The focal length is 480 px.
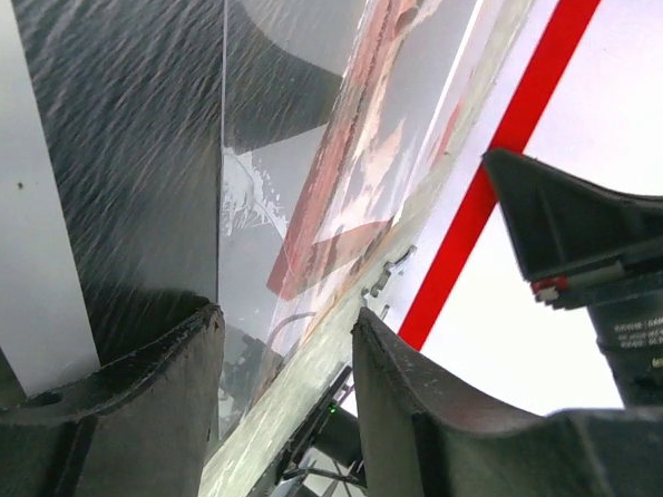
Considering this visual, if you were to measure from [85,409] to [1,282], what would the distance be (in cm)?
2.5

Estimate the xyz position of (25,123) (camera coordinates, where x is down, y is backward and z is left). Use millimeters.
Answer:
(-17, -64, 43)

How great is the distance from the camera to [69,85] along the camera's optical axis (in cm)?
6.8

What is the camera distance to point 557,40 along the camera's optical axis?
0.910ft

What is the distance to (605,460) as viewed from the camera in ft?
0.108

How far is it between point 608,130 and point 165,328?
699mm

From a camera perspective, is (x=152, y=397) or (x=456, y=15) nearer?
(x=152, y=397)

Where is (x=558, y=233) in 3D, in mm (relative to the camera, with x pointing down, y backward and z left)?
(-8, -279, -128)

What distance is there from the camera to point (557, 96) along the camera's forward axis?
2.217ft

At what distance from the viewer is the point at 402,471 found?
0.231 feet

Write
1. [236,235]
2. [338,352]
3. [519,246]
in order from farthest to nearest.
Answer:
[338,352], [519,246], [236,235]

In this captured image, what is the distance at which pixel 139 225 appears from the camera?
0.325 ft

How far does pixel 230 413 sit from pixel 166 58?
0.197 meters

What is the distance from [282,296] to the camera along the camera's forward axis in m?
0.218

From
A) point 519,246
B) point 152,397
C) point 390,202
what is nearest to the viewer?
point 152,397

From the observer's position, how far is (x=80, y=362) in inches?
4.04

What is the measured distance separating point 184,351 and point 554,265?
0.241 meters

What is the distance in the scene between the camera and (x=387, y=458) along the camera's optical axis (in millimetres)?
83

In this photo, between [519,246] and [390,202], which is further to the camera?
[390,202]

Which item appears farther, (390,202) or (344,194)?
(390,202)

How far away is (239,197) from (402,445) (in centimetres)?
8.6

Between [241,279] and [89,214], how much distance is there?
82 mm

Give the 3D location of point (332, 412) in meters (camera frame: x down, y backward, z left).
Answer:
(0.212, -0.618, -0.001)
